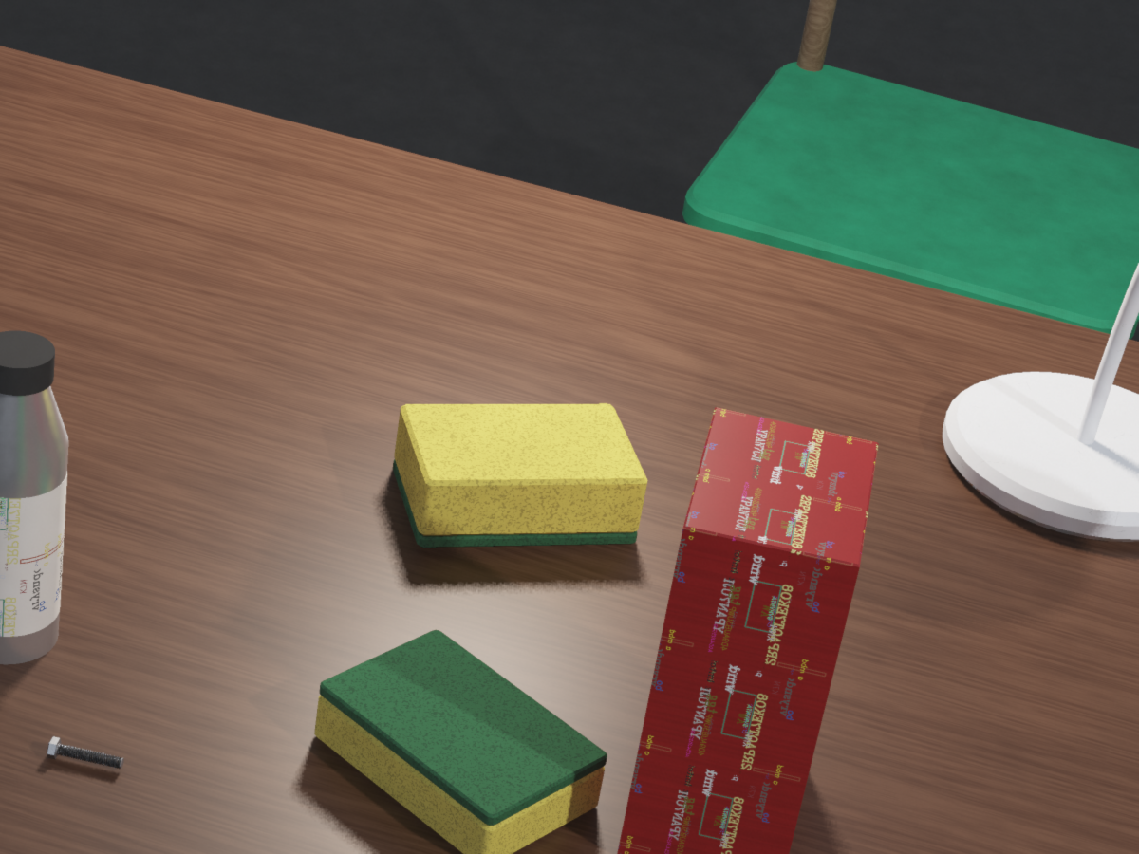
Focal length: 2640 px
the box at [749, 638] ↔ the bolt at [82, 754] distance:
0.3 m
estimated depth of the sponge at [517, 474]:
1.2 m
pixel [513, 194] distance from viewpoint:
1.6 m
larger camera distance pixel [455, 427] or pixel [670, 625]:
Pixel [455, 427]
measured depth of the box at [749, 638]:
1.0 m
farther from camera (the bolt at [82, 754] vs pixel [677, 37]):
Pixel [677, 37]
viewer distance to pixel [196, 563]:
1.2 m
